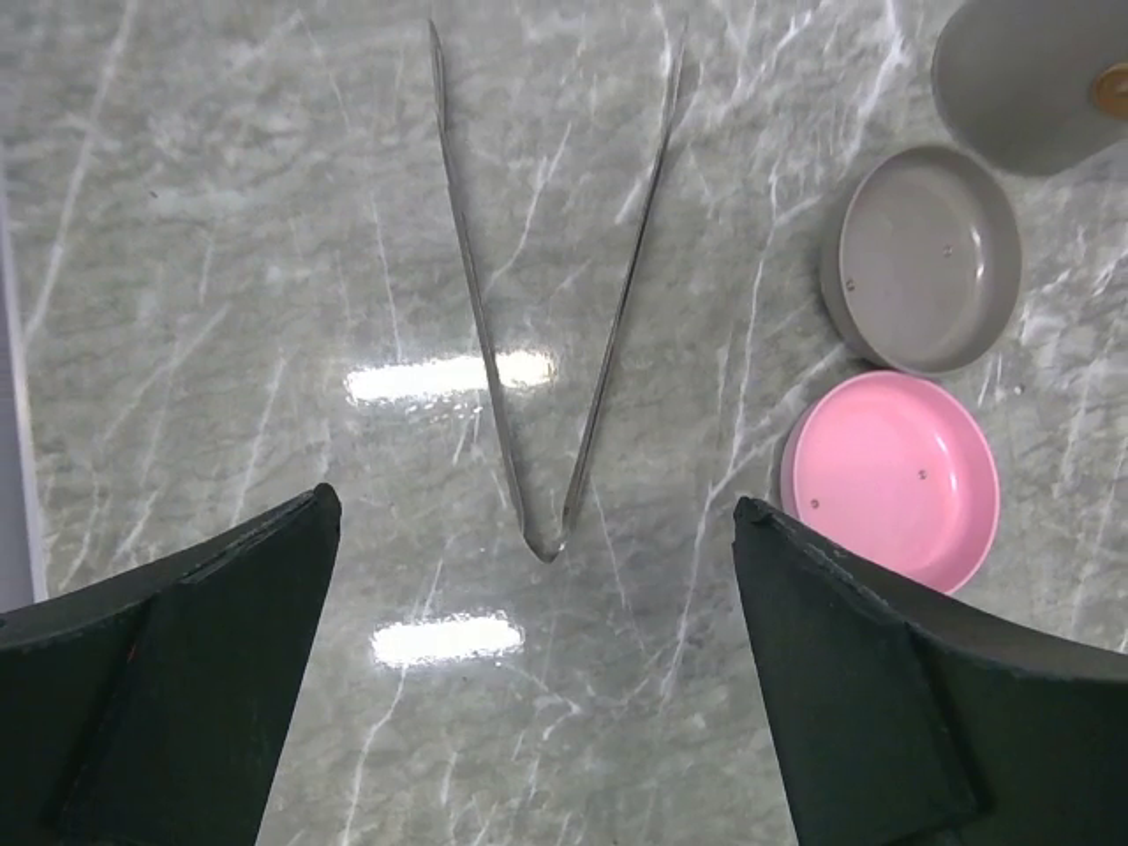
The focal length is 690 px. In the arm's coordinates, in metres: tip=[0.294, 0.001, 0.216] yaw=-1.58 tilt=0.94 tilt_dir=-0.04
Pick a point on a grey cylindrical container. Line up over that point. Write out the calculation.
Grey cylindrical container: pixel (1028, 83)
Going straight down, the gripper lands at: (537, 486)
Error right in the picture ≈ 0.221 m
Error up in the picture ≈ 0.185 m
Picture right, in the arm's axes = (cos(yaw), sin(yaw)) = (cos(-1.58), sin(-1.58)) = (-0.009, -1.000)
Picture up, in the arm's axes = (-sin(yaw), cos(yaw)) = (1.000, -0.009)
Move = error right × picture right + error up × picture up = 0.221 × (-0.009, -1.000) + 0.185 × (1.000, -0.009) = (0.183, -0.223) m
Target = tip + move = (0.294, 0.001) + (0.183, -0.223) = (0.477, -0.222) m
Length of the move = √(0.183² + (-0.223)²) = 0.288 m
Already lined up (within 0.02 m)? 0.288 ≥ 0.02, so no
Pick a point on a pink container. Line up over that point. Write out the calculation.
Pink container: pixel (887, 471)
Going straight down, the gripper lands at: (537, 486)
Error right in the picture ≈ 0.180 m
Error up in the picture ≈ 0.009 m
Picture right, in the arm's axes = (cos(yaw), sin(yaw)) = (cos(-1.58), sin(-1.58)) = (-0.009, -1.000)
Picture up, in the arm's axes = (-sin(yaw), cos(yaw)) = (1.000, -0.009)
Move = error right × picture right + error up × picture up = 0.180 × (-0.009, -1.000) + 0.009 × (1.000, -0.009) = (0.007, -0.180) m
Target = tip + move = (0.294, 0.001) + (0.007, -0.180) = (0.301, -0.179) m
Length of the move = √(0.007² + (-0.180)²) = 0.180 m
Already lined up (within 0.02 m)? 0.180 ≥ 0.02, so no
